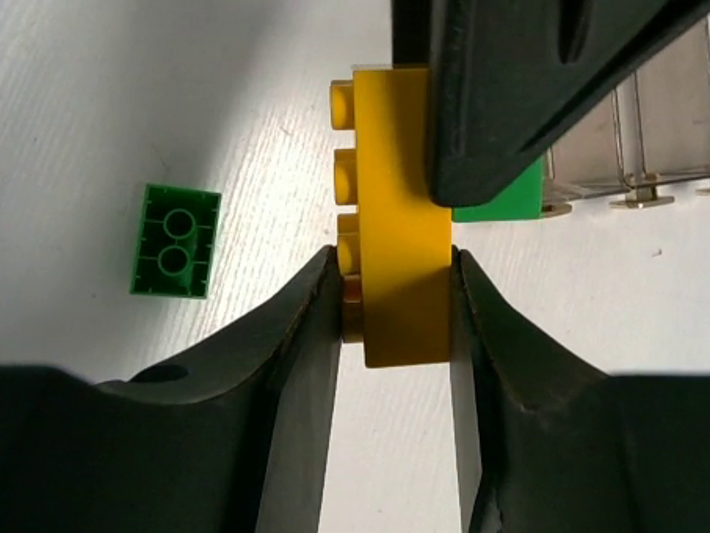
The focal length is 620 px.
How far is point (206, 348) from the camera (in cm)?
8.8
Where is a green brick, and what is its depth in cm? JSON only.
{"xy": [174, 257], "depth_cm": 26.8}
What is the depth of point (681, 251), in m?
0.44
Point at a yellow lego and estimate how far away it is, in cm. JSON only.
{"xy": [394, 245], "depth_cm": 12.4}
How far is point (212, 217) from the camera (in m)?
0.28
